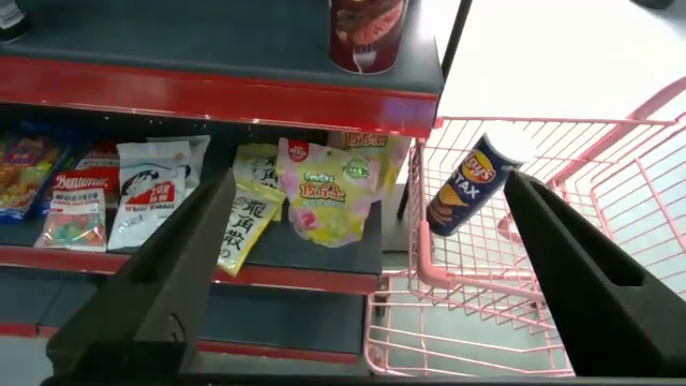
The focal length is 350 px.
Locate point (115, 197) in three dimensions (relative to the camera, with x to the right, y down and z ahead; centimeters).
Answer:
(-43.7, 0.3, 67.8)

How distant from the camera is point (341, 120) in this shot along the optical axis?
321 mm

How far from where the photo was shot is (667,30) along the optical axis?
7.936ft

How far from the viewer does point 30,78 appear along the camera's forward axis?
0.315m

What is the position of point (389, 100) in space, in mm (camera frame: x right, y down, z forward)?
(44, -85, 310)

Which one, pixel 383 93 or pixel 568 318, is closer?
pixel 568 318

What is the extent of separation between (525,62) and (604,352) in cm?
246.4

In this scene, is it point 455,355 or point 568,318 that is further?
point 455,355

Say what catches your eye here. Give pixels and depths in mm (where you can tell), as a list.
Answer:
- blue chip can [471,184]: 492 mm
- pink wire cart [536,311]

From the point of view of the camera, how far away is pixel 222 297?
1003 millimetres

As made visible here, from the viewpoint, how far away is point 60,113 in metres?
0.764

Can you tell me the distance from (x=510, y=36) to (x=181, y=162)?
2343mm

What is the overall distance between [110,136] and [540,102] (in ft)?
6.631

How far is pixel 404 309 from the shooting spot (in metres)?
1.136

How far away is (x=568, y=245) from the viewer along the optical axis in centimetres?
8.9

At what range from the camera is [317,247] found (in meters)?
0.675

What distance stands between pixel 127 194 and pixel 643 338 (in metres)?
0.765

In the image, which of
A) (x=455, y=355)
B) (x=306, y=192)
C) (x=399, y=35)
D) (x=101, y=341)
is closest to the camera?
(x=101, y=341)
